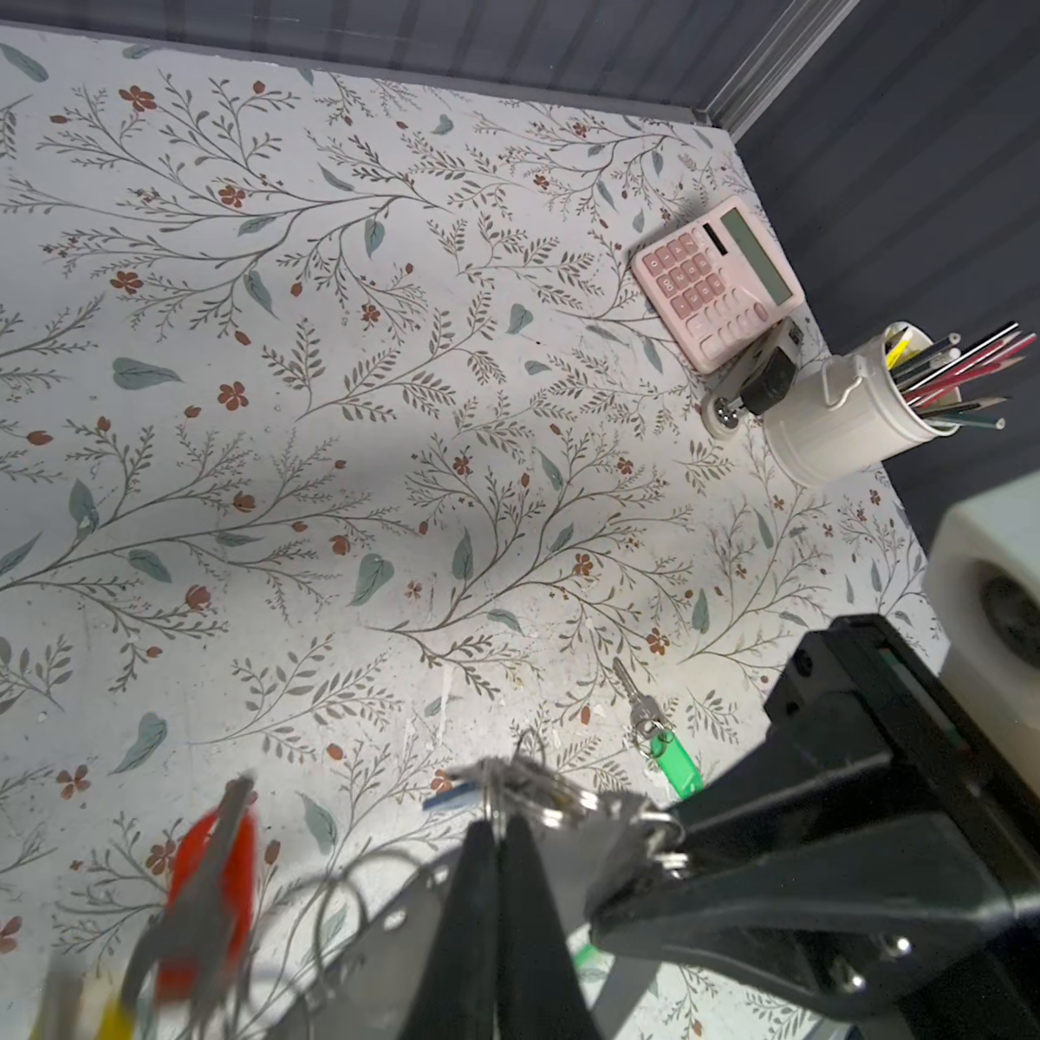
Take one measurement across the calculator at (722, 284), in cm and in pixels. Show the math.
Physical span ≈ 11.8 cm
Edges: (685, 225), (756, 338)
Apparent span = √((756 - 685)² + (338 - 225)²) = 133 px
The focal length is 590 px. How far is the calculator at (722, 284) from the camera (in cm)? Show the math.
Distance from the camera = focal length · physical span / apparent span = 590 · 11.8 / 133 = 52.3 cm
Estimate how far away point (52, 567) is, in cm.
27.5
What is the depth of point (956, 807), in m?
0.135
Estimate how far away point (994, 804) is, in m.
0.139
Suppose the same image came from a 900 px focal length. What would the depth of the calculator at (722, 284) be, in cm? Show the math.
Distance from the camera = focal length · physical span / apparent span = 900 · 11.8 / 133 = 79.8 cm
